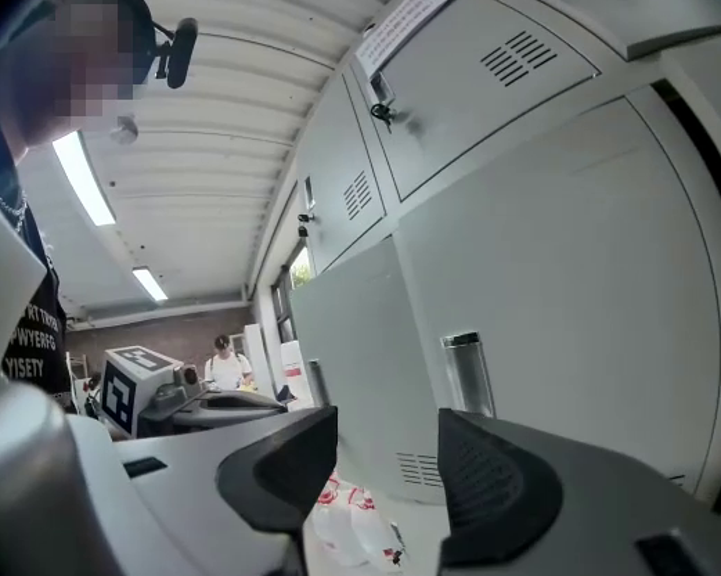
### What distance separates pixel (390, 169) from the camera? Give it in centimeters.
Maybe 28 cm.

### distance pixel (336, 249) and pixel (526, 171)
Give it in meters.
Just about 0.34 m.

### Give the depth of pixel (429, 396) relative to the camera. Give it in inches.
9 in.

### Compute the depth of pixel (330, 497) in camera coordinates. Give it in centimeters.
Around 78 cm.

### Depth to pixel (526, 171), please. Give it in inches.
Around 5 in.

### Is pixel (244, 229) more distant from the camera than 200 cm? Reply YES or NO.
YES

